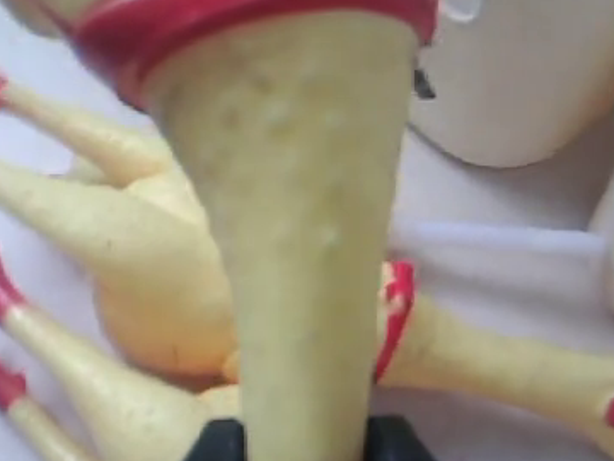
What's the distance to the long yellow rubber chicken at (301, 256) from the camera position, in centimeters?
I'd say 10.3 centimeters.
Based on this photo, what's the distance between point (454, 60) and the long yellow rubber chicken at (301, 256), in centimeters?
My estimate is 28.0 centimeters.
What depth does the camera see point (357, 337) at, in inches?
Roughly 4.2 inches from the viewpoint.
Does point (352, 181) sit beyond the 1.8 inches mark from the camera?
yep
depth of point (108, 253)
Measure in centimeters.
Estimated at 29.8 centimeters.
